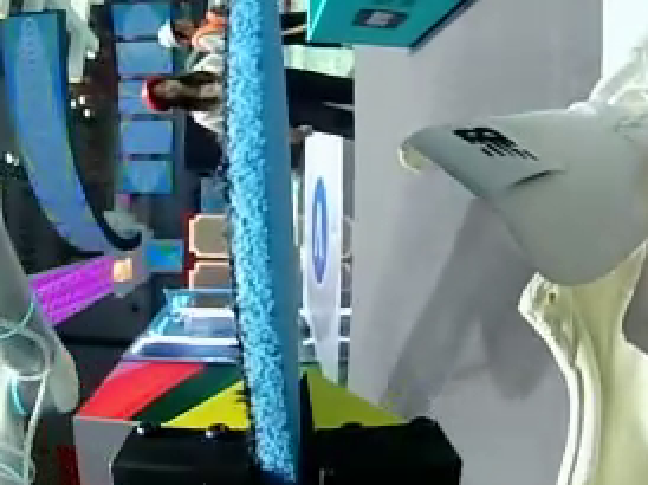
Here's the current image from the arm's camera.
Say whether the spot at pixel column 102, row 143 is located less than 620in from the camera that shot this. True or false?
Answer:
true
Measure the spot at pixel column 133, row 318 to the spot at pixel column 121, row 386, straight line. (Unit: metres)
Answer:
2.220m
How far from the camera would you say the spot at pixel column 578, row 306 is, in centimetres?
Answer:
18.2cm
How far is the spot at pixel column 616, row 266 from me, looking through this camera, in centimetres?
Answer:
12.3cm
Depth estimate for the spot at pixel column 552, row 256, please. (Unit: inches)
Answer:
4.6in
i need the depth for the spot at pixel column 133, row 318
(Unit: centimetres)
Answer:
736.3cm
